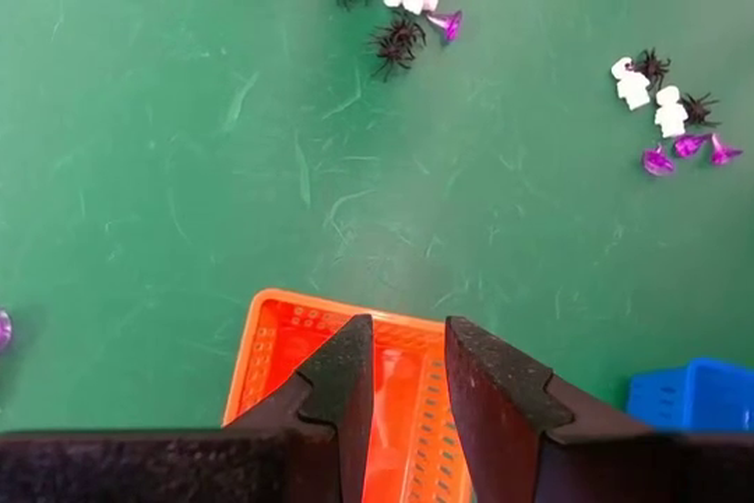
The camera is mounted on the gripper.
(1) Tell me the sideways offset of the black spider @ (696, 105) relative to the end effector. Use centimetres. Just the number. Use signs: + is left.
Solution: -22.7
(2) Left or right of the gripper: the orange tray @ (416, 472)?
Solution: right
